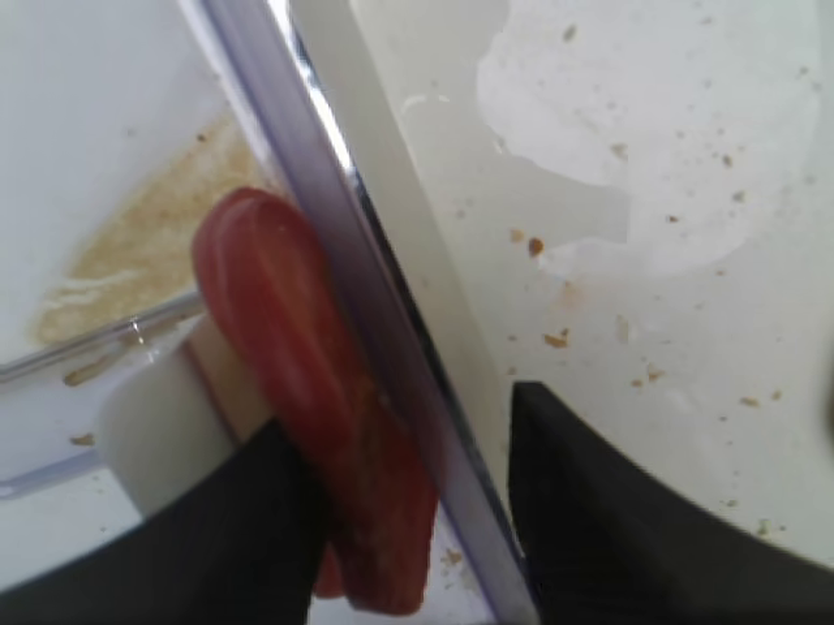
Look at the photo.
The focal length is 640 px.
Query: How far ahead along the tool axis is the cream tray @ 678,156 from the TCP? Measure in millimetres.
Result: The cream tray @ 678,156 is 38 mm ahead.
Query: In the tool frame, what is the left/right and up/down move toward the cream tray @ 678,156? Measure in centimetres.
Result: The gripper should go 5.6 cm right and 4.5 cm up.
